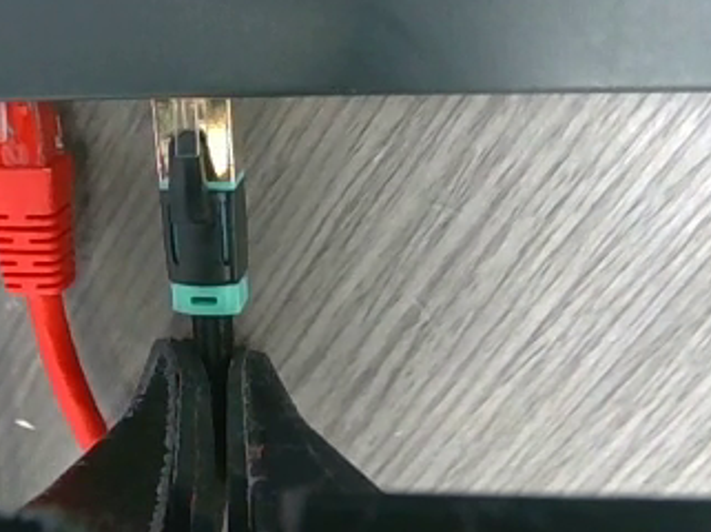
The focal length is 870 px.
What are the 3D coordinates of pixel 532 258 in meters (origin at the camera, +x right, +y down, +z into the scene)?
(0.027, -0.001, 0.142)

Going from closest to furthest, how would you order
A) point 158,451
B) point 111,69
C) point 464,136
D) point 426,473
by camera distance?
point 158,451
point 111,69
point 464,136
point 426,473

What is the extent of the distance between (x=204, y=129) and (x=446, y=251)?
44 mm

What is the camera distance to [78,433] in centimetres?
14.5

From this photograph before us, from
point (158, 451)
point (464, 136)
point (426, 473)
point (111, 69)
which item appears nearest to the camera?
point (158, 451)

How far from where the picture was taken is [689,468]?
153mm

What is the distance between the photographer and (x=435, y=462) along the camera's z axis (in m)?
0.155

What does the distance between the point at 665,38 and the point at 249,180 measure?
6.4 centimetres

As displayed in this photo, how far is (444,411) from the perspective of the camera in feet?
0.498

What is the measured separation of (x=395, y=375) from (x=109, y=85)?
6.9cm

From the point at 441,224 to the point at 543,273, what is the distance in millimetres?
18

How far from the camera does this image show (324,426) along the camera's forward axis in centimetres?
15.4

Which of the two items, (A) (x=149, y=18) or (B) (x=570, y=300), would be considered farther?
(B) (x=570, y=300)

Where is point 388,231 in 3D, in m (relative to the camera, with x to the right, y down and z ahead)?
(0.005, -0.006, 0.141)

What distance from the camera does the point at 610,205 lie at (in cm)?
13.8

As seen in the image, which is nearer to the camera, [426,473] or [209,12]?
[209,12]

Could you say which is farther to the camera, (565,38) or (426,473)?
(426,473)

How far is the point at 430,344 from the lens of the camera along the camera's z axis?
14.8 cm

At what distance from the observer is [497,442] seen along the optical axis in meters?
0.153

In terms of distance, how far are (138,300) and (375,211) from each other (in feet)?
0.144

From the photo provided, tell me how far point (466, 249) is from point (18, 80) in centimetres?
7.3

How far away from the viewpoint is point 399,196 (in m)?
0.140

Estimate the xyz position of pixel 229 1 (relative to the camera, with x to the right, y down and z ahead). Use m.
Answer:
(-0.016, -0.033, 0.108)
